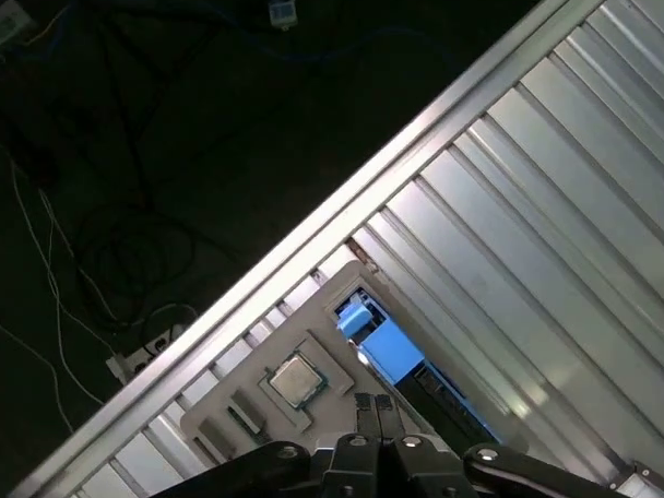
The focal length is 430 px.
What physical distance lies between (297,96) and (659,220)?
3.331ft

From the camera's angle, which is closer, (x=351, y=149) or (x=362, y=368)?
(x=362, y=368)

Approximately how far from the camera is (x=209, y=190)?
3.966 feet

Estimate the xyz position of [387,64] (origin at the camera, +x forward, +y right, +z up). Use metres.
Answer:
(1.220, 0.156, 0.521)

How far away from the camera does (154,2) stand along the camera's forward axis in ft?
3.981

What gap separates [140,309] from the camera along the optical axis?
47.39 inches

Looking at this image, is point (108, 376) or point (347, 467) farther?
point (108, 376)

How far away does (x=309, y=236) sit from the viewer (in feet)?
1.220

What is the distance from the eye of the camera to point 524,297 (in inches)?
14.41

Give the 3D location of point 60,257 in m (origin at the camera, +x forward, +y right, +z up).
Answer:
(1.219, -0.766, -0.023)

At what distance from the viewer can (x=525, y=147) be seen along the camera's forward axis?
369mm

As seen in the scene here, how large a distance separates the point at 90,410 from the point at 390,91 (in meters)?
1.228

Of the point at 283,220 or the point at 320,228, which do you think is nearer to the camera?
the point at 320,228

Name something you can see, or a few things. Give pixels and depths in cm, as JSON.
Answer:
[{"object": "grey fixture tray", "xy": [317, 295], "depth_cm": 36.4}, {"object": "processor chip", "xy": [295, 380], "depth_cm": 34.8}, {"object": "disk", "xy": [452, 403], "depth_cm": 21.2}]

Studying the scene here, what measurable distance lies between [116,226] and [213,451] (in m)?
1.038

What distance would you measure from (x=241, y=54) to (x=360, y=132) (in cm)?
40.3

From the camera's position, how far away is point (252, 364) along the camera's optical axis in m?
0.360

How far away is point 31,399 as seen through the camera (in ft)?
3.977
